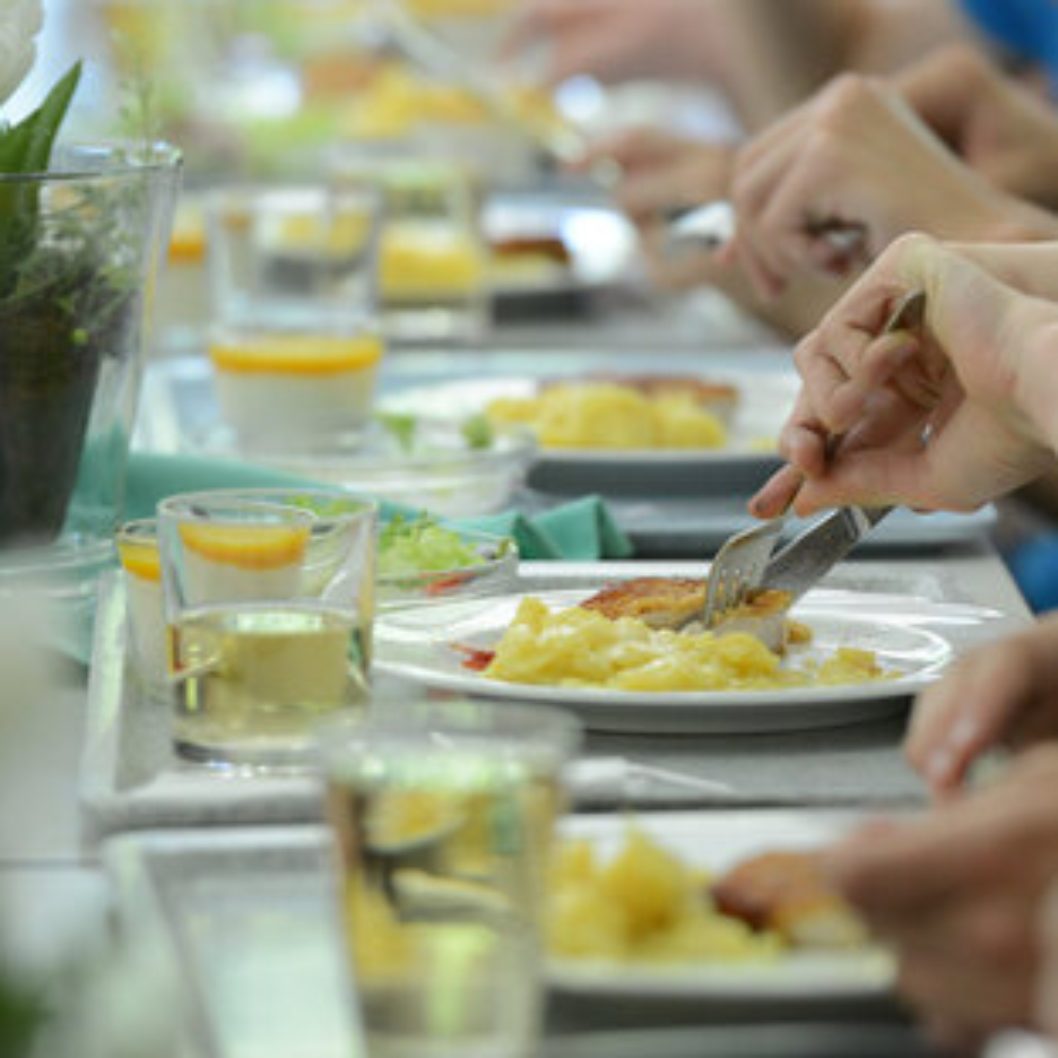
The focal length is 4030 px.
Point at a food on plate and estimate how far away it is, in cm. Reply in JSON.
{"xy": [652, 656], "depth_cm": 153.8}
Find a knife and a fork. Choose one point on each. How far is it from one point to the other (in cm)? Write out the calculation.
Knife: pixel (839, 520), depth: about 169.3 cm
Fork: pixel (764, 537), depth: about 165.9 cm
Difference in the image plane: about 3.1 cm
Depth difference = 169.3 - 165.9 = 3.4 cm
Straight-line distance = sqrt(difference in the image plane^2 + depth difference^2) = sqrt(3.1^2 + 3.4^2) = 4.6 cm
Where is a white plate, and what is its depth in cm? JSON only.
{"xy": [690, 713], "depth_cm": 149.0}
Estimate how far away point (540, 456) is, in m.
2.047
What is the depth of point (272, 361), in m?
2.082
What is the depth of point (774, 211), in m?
2.072
